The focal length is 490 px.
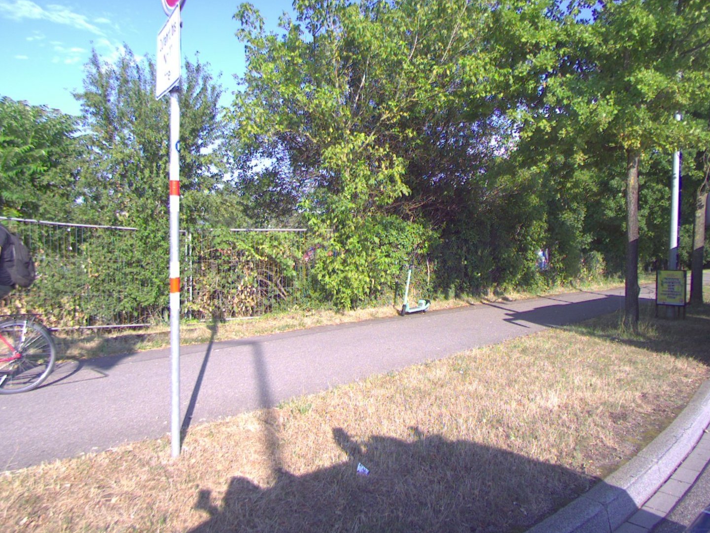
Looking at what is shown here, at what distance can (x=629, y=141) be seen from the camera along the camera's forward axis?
8323 millimetres

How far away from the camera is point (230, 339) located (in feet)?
24.8

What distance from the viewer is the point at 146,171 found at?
29.0ft

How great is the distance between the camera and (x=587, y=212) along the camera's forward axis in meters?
27.9

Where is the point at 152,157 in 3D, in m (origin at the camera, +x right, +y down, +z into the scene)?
(-3.84, -1.98, 9.04)

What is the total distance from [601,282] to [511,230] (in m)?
10.8

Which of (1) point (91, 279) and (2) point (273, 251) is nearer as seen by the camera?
(1) point (91, 279)

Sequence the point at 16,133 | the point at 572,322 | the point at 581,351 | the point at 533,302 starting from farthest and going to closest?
the point at 533,302, the point at 572,322, the point at 16,133, the point at 581,351

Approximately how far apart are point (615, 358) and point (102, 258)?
28.0 feet

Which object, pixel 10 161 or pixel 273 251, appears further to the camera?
pixel 273 251

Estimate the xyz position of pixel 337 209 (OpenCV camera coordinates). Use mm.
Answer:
(-397, -1166, 10494)

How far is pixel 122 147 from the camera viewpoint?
8.16m

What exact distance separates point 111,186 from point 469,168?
854cm

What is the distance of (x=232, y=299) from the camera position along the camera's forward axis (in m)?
10.4

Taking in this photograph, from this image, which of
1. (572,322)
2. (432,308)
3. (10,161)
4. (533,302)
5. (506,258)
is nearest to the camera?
(10,161)

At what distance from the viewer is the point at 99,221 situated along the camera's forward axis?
866cm

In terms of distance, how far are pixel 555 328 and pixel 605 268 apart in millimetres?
19816

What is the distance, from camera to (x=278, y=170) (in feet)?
45.2

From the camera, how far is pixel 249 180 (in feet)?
42.9

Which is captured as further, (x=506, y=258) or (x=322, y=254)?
(x=506, y=258)

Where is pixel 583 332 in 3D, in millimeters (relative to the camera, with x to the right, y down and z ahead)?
(4315, 1208, 9560)

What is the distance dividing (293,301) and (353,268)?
191 cm

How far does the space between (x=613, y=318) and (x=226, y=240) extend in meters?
9.33
